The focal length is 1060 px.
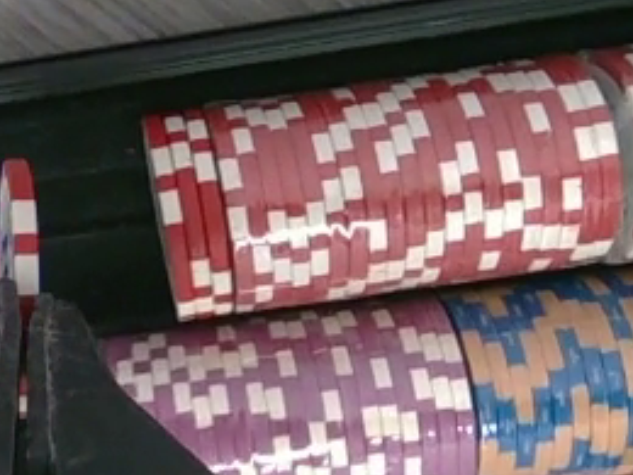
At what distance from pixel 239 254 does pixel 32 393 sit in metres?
0.09

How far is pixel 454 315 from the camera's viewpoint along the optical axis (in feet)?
0.70

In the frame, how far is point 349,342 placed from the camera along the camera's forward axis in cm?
20.6

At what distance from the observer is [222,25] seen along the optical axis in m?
0.22

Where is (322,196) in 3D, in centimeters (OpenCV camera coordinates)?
(0.0, -0.7, 18.8)

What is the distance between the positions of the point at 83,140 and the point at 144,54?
1.10 inches

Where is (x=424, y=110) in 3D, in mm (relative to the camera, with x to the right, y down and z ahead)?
(18, -22, 195)

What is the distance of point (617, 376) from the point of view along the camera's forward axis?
0.687 ft

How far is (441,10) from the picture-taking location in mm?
200

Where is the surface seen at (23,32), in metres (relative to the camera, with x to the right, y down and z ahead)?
(-0.062, -0.043, 0.215)

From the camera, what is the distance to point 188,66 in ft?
0.62

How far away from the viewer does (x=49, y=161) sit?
0.21 meters

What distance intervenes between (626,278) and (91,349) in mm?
133

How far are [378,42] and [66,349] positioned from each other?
10.6 cm

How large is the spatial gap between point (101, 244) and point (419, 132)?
71 mm

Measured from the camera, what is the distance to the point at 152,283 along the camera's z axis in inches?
8.68

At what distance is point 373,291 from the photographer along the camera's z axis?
0.20m
